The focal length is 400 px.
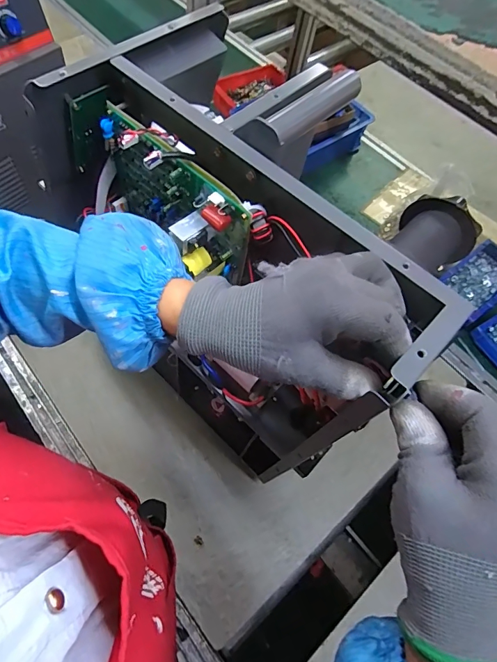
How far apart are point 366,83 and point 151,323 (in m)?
1.268

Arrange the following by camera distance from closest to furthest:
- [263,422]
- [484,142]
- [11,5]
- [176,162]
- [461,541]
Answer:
[461,541], [176,162], [263,422], [11,5], [484,142]

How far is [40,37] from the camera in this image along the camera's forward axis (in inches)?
21.63

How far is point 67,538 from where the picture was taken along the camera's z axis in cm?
22.8

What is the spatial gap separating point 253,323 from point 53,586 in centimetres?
17.1

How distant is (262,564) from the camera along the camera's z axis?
1.962 feet

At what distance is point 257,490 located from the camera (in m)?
0.637

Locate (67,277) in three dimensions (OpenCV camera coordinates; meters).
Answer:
(-0.126, -0.037, 0.267)

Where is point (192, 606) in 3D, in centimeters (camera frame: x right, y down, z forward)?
(-7.9, 37.7, 55.4)

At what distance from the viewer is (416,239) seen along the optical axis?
396 mm

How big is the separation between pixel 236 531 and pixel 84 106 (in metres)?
0.588

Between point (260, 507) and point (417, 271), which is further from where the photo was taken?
point (260, 507)

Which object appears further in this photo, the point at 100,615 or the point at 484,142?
the point at 484,142

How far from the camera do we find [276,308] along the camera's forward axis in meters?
0.237

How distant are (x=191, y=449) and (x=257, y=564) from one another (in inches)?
7.44

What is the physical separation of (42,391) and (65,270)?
1.533 feet

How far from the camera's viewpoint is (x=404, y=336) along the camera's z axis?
244 mm

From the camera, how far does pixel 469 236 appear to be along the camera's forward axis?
0.392 metres

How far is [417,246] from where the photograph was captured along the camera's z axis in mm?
396

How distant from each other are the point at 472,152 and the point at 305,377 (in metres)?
1.190

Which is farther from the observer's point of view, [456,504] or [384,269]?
[384,269]

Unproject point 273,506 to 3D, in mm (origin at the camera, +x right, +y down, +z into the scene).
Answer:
(37, 271, 632)

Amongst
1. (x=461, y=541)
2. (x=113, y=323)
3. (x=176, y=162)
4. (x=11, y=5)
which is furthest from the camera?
(x=11, y=5)
